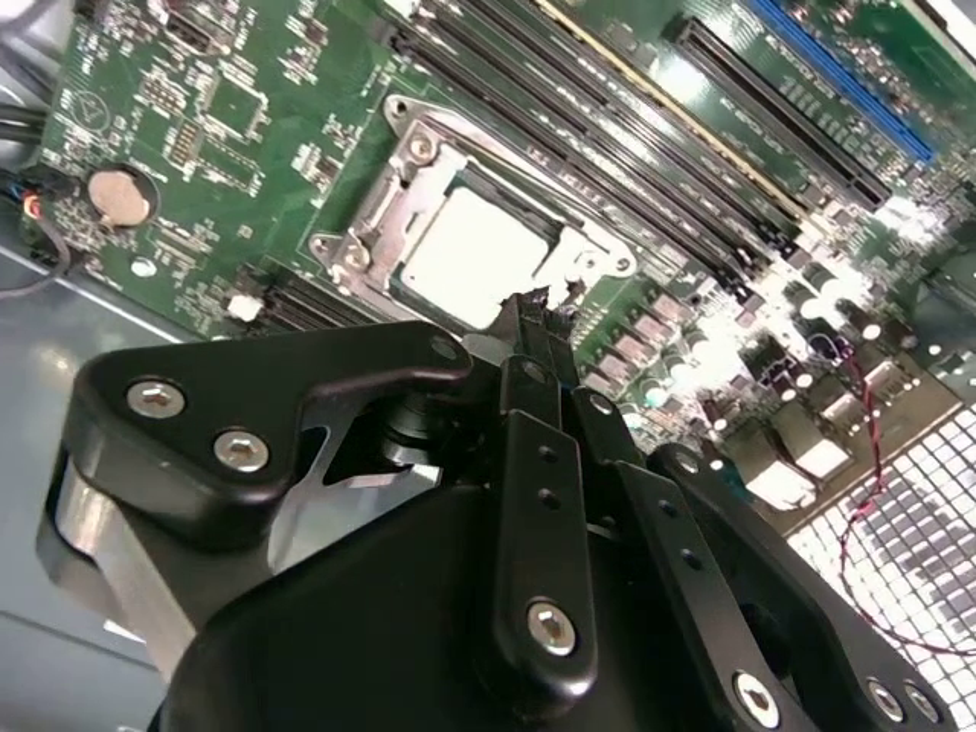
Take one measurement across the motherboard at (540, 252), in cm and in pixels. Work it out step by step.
True size ≈ 31.7 cm
Opposite edges: (81, 252), (950, 252)
Size in the image = 950 − 81 = 869 px
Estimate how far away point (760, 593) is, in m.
0.097
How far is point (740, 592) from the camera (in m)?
0.098
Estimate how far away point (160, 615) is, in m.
0.066
